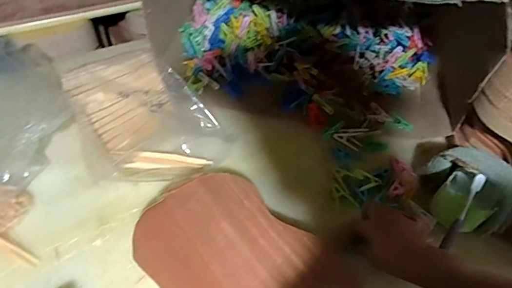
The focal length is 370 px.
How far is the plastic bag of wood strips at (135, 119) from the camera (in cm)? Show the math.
Endpoints: (91, 175), (231, 134)
Actual size ≈ 26.9 cm
Size in the image = sqrt((231 - 91)^2 + (175 - 134)^2) = 146 px
Depth = focal length * actual size / size in the image = 370 * 26.9 / 146 = 68.2 cm
